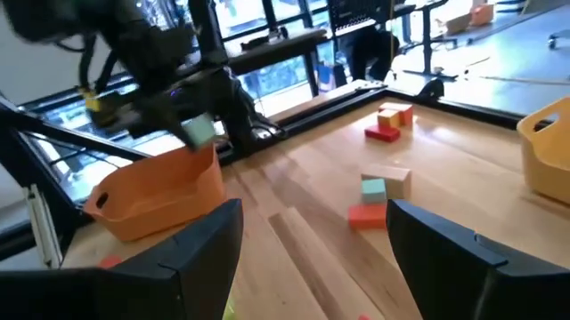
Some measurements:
the orange block @ column 367, row 214 along-axis offset from the fingertips (mm): 218
the orange block @ column 367, row 214 sideways distance from gripper (mm): 85 right
in-hand camera vertical offset from the gripper's centerline to the orange block @ column 367, row 214 (mm): 135 down
